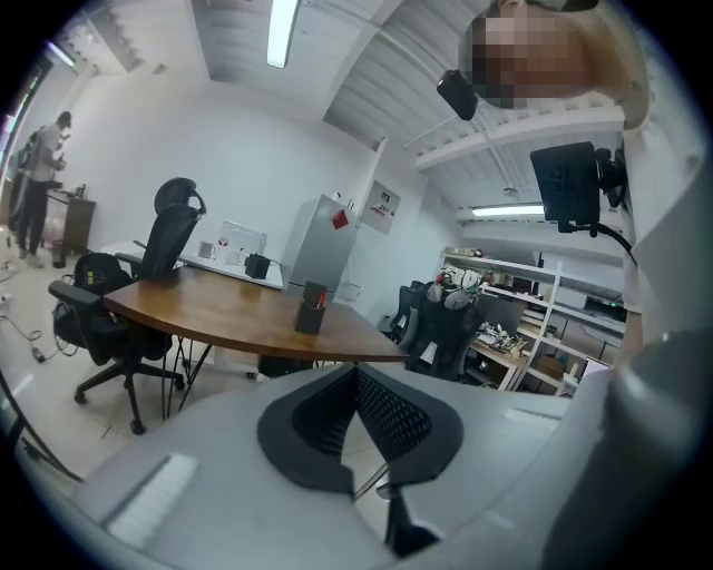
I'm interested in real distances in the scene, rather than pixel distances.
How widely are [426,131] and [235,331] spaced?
2.721 meters

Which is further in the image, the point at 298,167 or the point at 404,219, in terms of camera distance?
the point at 404,219

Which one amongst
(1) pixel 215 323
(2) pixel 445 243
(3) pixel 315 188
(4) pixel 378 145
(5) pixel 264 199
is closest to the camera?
(1) pixel 215 323

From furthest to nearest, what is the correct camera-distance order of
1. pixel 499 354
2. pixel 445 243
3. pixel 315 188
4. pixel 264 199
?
pixel 445 243 > pixel 315 188 > pixel 264 199 > pixel 499 354

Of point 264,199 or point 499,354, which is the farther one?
point 264,199

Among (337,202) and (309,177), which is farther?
(309,177)

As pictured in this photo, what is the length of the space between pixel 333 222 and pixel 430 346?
1371 mm

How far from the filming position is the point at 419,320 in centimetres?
136.3

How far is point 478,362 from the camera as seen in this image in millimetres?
2419

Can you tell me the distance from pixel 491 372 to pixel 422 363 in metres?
2.007

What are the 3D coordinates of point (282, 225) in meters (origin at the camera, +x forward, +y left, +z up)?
(1.821, 0.879, 0.679)

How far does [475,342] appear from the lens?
4.515ft

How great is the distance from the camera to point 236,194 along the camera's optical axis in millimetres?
1501

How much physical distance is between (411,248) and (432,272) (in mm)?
796

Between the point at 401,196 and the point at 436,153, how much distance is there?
805 millimetres

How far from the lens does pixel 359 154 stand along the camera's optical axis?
6.678 ft

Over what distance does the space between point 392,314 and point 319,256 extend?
1728 millimetres

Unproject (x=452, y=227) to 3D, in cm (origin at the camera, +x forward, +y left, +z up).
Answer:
(324.8, -205.6, 119.9)

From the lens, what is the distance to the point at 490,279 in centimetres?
257.0

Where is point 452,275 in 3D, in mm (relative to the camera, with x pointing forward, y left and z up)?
(1036, -638, 51)

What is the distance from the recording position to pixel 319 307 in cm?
56.0

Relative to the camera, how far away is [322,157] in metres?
1.831

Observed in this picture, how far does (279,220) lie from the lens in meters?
1.792
